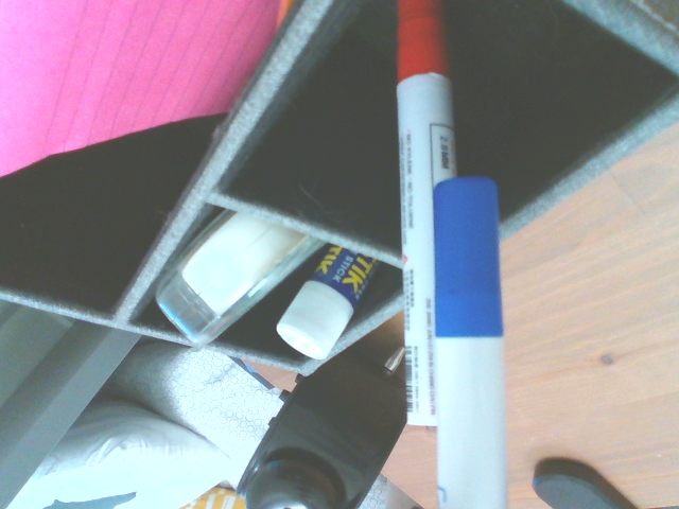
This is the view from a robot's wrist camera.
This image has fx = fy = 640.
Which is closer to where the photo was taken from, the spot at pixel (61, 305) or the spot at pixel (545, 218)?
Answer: spot at pixel (61, 305)
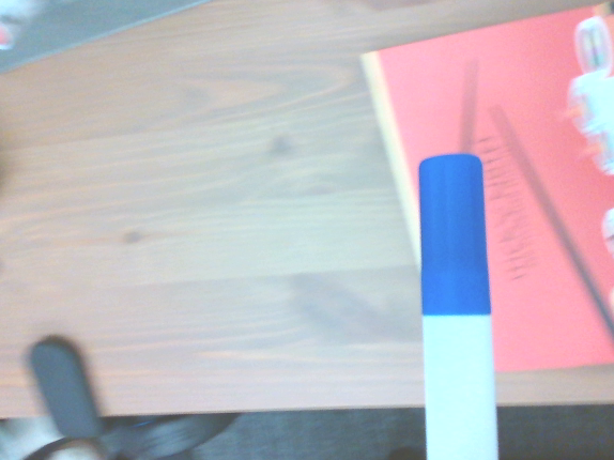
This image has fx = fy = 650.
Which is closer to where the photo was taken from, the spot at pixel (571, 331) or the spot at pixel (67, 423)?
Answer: spot at pixel (571, 331)
